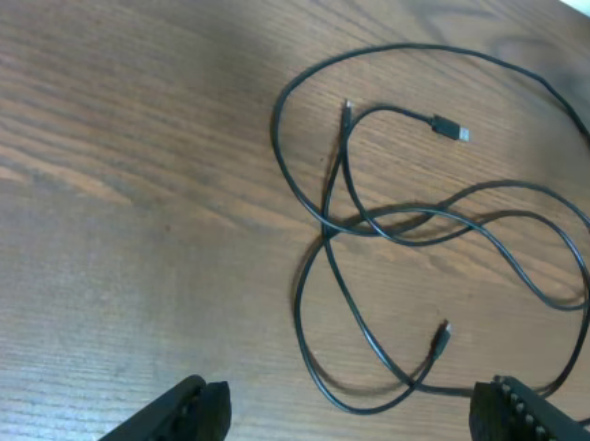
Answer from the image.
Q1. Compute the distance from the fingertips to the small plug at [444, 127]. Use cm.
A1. 36.5 cm

